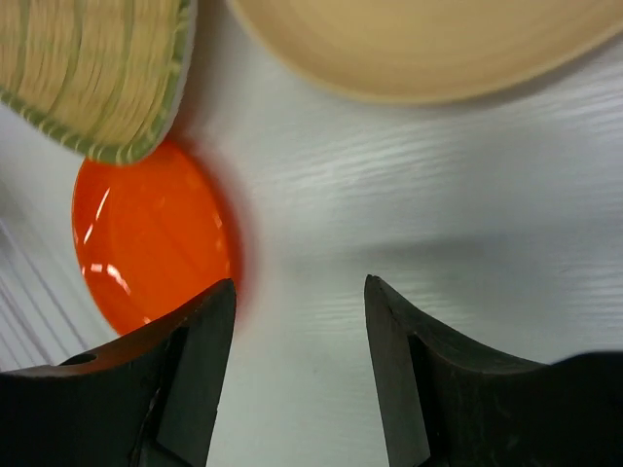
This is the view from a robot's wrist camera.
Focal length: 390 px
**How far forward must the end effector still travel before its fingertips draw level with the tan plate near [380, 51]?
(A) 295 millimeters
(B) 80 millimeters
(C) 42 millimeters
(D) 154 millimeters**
B

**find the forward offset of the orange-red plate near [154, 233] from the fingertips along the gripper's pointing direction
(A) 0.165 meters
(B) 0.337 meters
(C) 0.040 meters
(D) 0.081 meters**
D

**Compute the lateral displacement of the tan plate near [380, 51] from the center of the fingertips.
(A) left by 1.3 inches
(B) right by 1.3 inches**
B

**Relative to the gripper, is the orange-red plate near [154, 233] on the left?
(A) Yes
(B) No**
A

